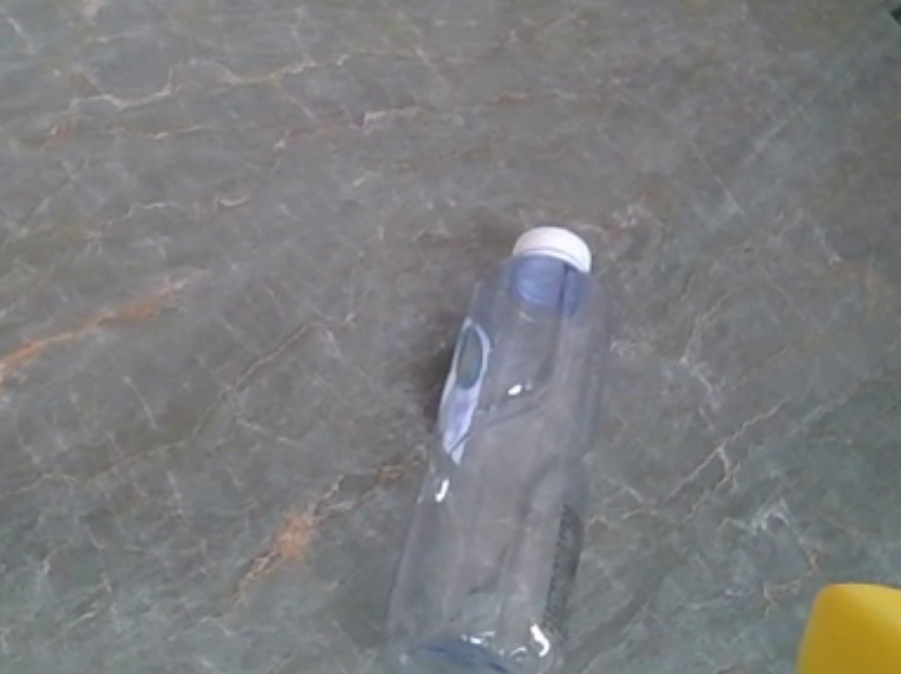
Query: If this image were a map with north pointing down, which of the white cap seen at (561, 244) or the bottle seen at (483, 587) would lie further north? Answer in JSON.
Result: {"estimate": "the bottle"}
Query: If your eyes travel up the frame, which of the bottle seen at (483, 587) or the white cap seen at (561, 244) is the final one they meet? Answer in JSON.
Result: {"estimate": "the white cap"}
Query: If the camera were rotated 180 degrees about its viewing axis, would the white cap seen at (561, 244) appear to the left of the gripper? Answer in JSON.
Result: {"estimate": "yes"}
